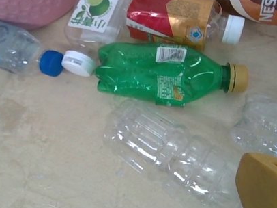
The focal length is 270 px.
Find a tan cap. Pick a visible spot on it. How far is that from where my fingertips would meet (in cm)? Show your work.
Where the fingertips would meet: pixel (103, 165), depth ≈ 9.4 cm
Tan cap: pixel (238, 78), depth ≈ 27.1 cm
Ahead = object depth - fingertip depth = 27.1 - 9.4 = 17.7 cm
Right of the fingertips ≈ 13.8 cm
Down from the fingertips ≈ -2.4 cm
Total distance = √(ahead² + right² + down²) = √(17.7² + 13.8² + (-2.4)²) = 22.6 cm
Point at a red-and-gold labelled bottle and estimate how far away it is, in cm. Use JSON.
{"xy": [171, 18], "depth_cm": 29.1}
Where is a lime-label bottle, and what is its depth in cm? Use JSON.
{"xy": [99, 8], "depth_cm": 34.0}
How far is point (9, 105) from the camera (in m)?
0.367
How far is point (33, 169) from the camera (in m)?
0.321
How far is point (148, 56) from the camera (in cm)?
29.1
